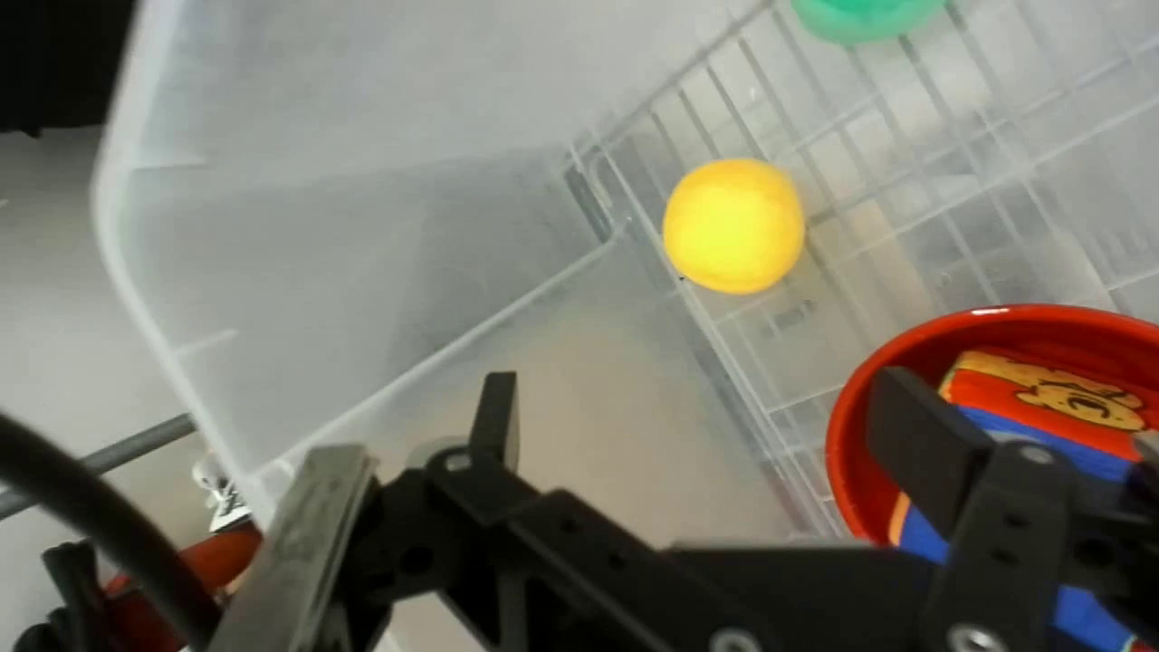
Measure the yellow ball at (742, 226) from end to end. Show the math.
Real size ~ 6.6 cm
Opposite edges: (663, 226), (804, 226)
Apparent size = 804 - 663 = 141 px
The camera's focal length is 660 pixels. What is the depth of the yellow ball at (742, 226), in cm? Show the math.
Depth = focal length * real size / apparent size = 660 * 6.6 / 141 = 30.9 cm
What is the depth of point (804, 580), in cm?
9.4
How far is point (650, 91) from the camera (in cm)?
36.7
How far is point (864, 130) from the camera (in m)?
0.31
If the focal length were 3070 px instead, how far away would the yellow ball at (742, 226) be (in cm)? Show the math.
Depth = focal length * real size / apparent size = 3070 * 6.6 / 141 = 143.7 cm
